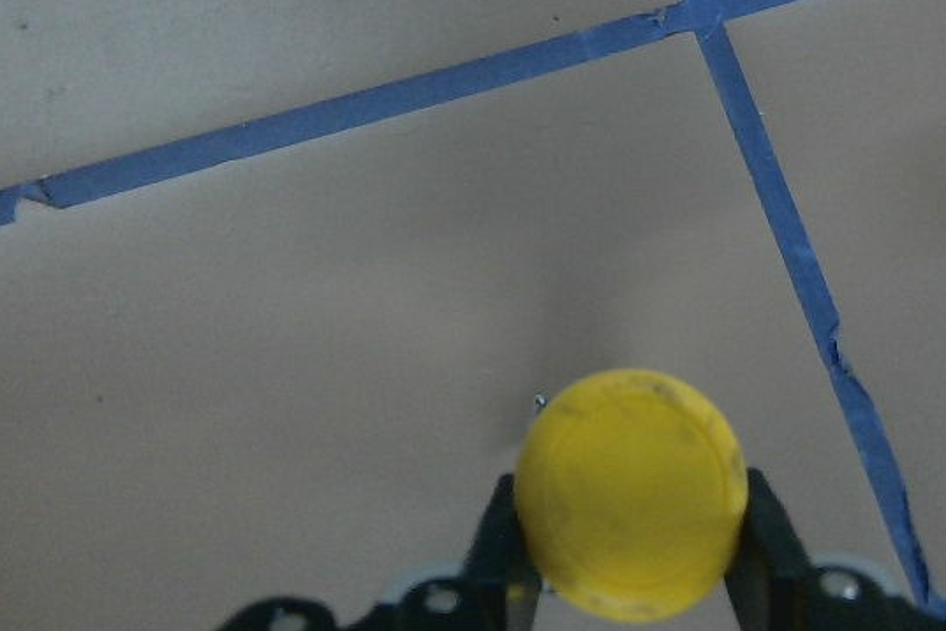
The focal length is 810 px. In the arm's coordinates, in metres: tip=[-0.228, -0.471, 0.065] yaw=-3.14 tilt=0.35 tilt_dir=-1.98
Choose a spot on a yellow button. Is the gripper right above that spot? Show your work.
Yellow button: pixel (629, 475)
Going straight down, the gripper lands at: (627, 528)
Offset right in the picture ≈ -0.005 m
Offset up in the picture ≈ 0.012 m
Picture right, in the arm's axes = (cos(yaw), sin(yaw)) = (cos(-3.14), sin(-3.14)) = (-1.000, -0.002)
Picture up, in the arm's axes = (-sin(yaw), cos(yaw)) = (0.002, -1.000)
Move = offset right × picture right + offset up × picture up = -0.005 × (-1.000, -0.002) + 0.012 × (0.002, -1.000) = (0.005, -0.012) m
Goal = tip + move = (-0.228, -0.471) + (0.005, -0.012) = (-0.223, -0.483) m
Length of the move = √(0.005² + (-0.012)²) = 0.013 m
Lined up (within 0.02 m)? 0.013 < 0.02, so yes
